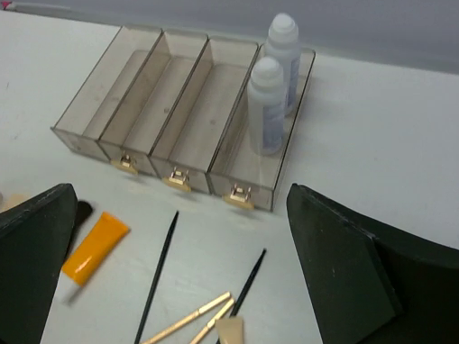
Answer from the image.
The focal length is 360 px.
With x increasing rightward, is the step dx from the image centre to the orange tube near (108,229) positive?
No.
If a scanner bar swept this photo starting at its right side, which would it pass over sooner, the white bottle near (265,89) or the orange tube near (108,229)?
The white bottle.
